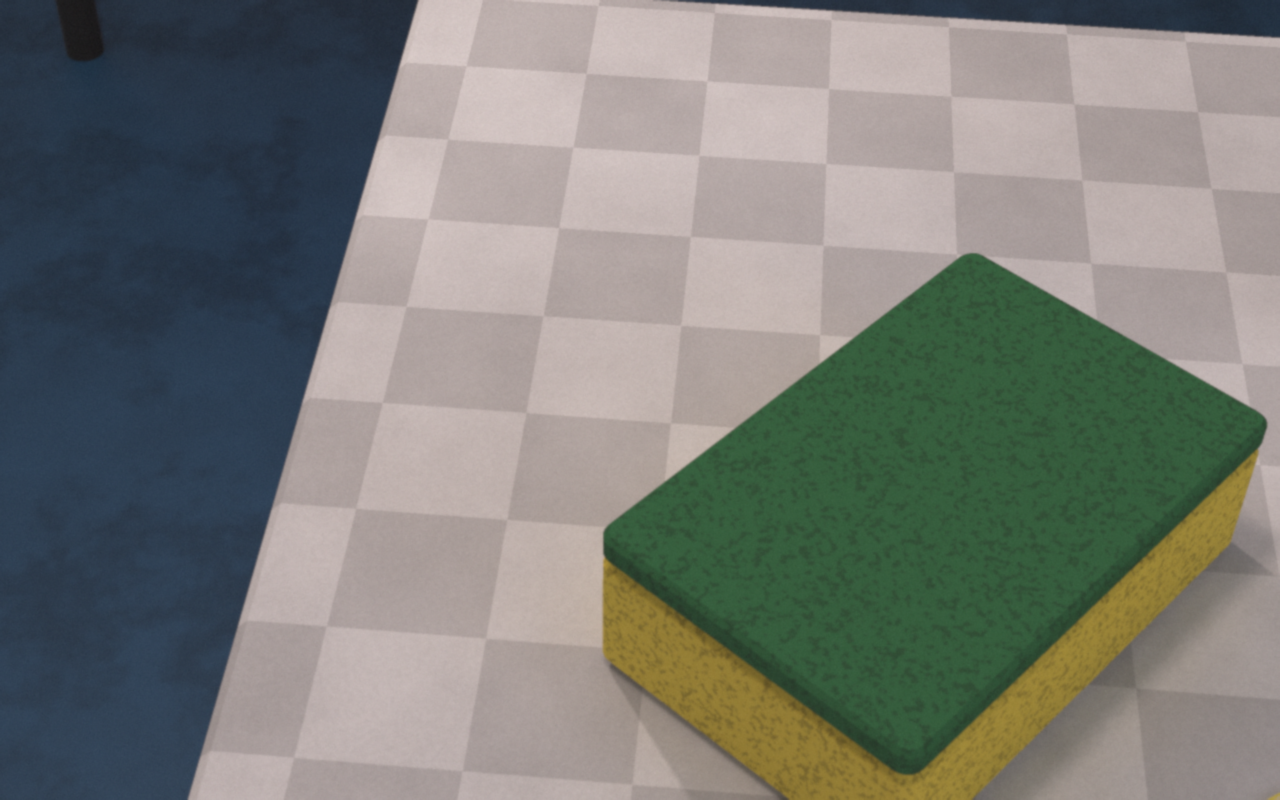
depth from camera for the sponge at [926, 542]
(Unit: cm) 34.3 centimetres
From the camera's point of view, is point [776, 509] more than 50 centimetres away? Yes or no? No
For this image, determine the depth of point [915, 148]. (Unit: cm) 47.2 centimetres
Point [415, 730] or point [745, 322], which one's closer? Point [415, 730]
From the camera's point of view, is point [1112, 319] more than 90 centimetres away? Yes or no? No
distance from camera to point [1042, 401]? (Unit: cm) 36.7 centimetres
